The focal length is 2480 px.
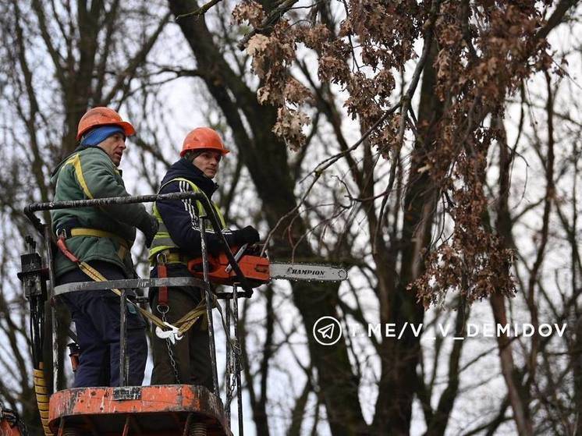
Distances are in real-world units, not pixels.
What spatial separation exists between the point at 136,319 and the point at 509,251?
9.81ft

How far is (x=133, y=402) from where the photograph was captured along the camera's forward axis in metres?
13.8

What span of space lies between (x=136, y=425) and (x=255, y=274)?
6.25 feet

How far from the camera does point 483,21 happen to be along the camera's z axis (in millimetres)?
15648

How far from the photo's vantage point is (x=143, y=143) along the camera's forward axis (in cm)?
4256

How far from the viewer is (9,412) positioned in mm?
15406

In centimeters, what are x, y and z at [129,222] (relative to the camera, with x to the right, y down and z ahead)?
(-95, 3, 1456)

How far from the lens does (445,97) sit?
15.6 meters

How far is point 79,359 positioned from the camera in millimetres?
14687

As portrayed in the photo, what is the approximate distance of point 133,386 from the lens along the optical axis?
45.2 ft

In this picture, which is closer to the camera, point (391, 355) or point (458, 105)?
point (458, 105)

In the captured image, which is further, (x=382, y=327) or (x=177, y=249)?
(x=382, y=327)

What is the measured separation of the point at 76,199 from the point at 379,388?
17832 mm

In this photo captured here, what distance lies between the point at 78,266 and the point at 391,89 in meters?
3.22

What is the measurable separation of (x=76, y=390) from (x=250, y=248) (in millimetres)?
2545

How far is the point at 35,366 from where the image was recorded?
1537 cm

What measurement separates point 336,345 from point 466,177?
17262 mm

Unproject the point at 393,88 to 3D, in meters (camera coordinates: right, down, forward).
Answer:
(0.70, -0.88, 16.92)

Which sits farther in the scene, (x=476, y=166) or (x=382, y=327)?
(x=382, y=327)

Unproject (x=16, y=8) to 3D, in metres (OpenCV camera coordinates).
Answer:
(-4.44, -3.39, 40.16)

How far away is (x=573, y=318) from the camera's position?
34.8 metres
